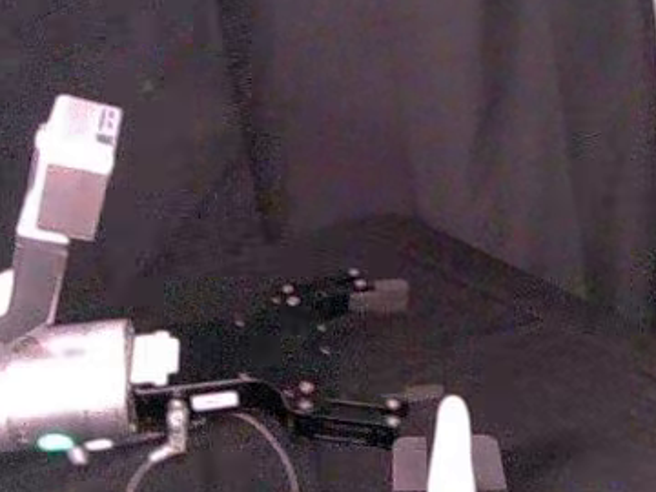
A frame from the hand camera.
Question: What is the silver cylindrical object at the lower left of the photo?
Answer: It appears to be part of the robot arm, to which the gripper is attached.

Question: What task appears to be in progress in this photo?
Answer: Possibly grasping a white object

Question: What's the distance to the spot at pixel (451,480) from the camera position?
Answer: Around 5.4 in.

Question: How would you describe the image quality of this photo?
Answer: Grainy, blurry and low resolution

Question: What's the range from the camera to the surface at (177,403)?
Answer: The surface at (177,403) sits about 14.3 in away.

